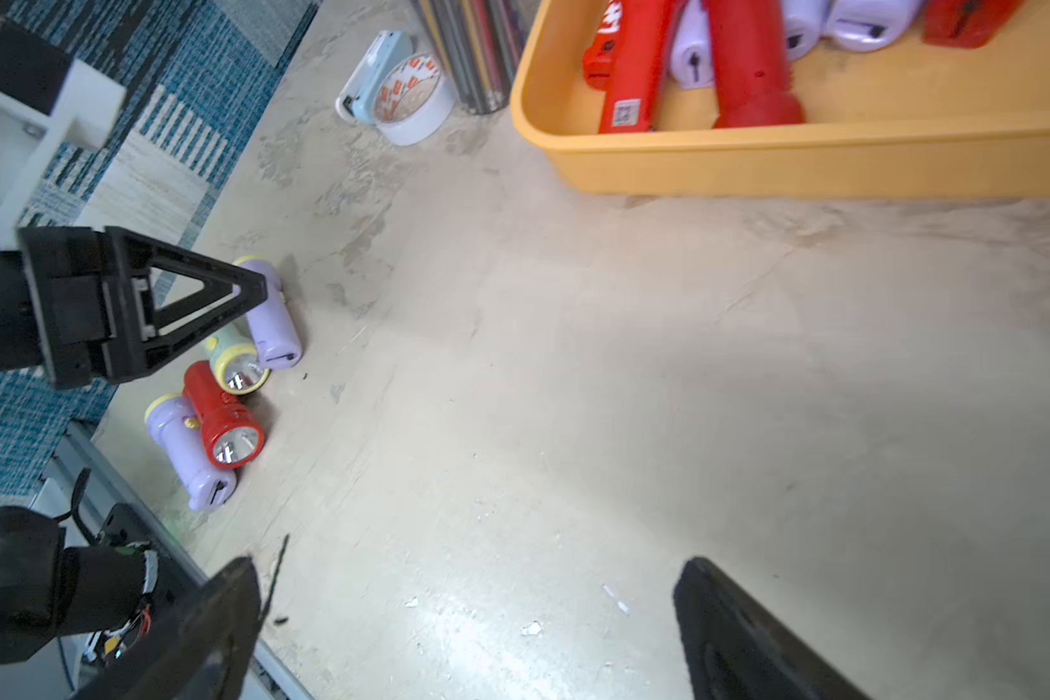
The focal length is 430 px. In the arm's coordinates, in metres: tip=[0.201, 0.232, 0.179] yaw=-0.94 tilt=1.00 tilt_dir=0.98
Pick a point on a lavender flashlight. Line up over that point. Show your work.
Lavender flashlight: at (171, 420)
Spot straight below the gripper: (619, 578)
Error right in the picture ≈ -0.391 m
Error up in the picture ≈ 0.119 m
Picture right, in the arm's axes = (cos(yaw), sin(yaw)) = (cos(-0.94), sin(-0.94)) = (0.590, -0.808)
Picture up, in the arm's axes = (-sin(yaw), cos(yaw)) = (0.808, 0.590)
Move = error right * picture right + error up * picture up = -0.391 * (0.590, -0.808) + 0.119 * (0.808, 0.590) = (-0.135, 0.386) m
Target = tip + move = (0.201, 0.232) + (-0.135, 0.386) = (0.066, 0.618) m
Distance to move = sqrt((-0.135)^2 + 0.386^2) = 0.409 m
Lined up before the move (within 0.02 m)? 0.409 >= 0.02, so no
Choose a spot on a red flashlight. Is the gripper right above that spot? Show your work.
Red flashlight: at (231, 431)
Spot straight below the gripper: (619, 578)
Error right in the picture ≈ -0.302 m
Error up in the picture ≈ 0.100 m
Picture right, in the arm's axes = (cos(yaw), sin(yaw)) = (cos(-0.94), sin(-0.94)) = (0.590, -0.808)
Picture up, in the arm's axes = (-sin(yaw), cos(yaw)) = (0.808, 0.590)
Move = error right * picture right + error up * picture up = -0.302 * (0.590, -0.808) + 0.100 * (0.808, 0.590) = (-0.097, 0.303) m
Target = tip + move = (0.201, 0.232) + (-0.097, 0.303) = (0.104, 0.535) m
Distance to move = sqrt((-0.097)^2 + 0.303^2) = 0.318 m
Lined up (within 0.02 m)? 0.318 >= 0.02, so no
